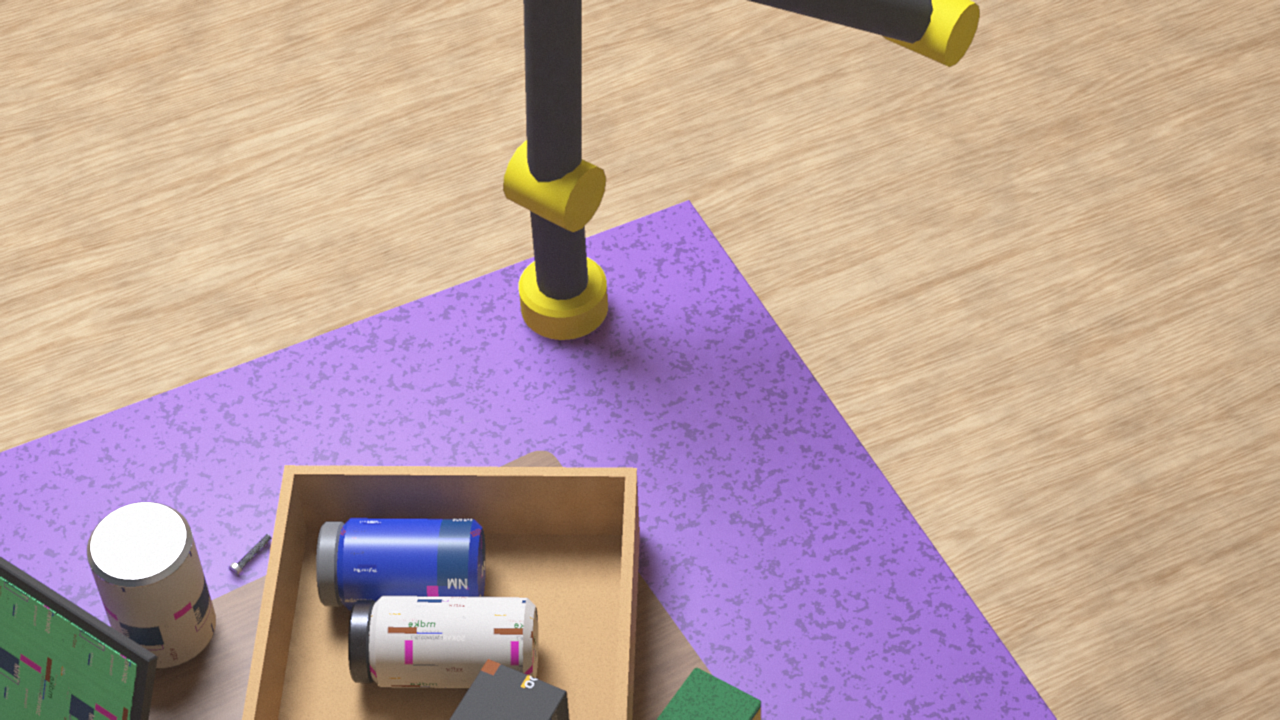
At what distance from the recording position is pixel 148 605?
64.66 inches

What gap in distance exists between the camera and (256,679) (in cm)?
160.8

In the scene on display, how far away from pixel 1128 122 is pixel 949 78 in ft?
0.78

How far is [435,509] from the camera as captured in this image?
175.2 cm

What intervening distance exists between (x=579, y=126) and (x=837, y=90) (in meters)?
1.35

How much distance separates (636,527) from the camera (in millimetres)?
1719

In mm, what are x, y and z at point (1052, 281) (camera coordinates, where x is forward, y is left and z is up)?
(2835, -498, 95)

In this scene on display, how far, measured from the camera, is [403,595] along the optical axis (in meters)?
1.69

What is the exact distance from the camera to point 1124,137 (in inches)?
117.87

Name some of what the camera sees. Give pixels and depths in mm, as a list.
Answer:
- can (153, 581): 1626 mm

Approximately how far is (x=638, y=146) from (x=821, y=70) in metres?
0.28

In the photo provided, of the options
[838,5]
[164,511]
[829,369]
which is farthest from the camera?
[829,369]

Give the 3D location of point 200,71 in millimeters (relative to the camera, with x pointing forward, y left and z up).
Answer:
(3127, 585, 384)

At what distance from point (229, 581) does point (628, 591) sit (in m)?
0.32

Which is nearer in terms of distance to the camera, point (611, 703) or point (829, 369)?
point (611, 703)

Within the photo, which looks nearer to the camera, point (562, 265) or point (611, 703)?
point (611, 703)

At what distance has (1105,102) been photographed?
3.04 meters

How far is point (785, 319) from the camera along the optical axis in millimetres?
2807
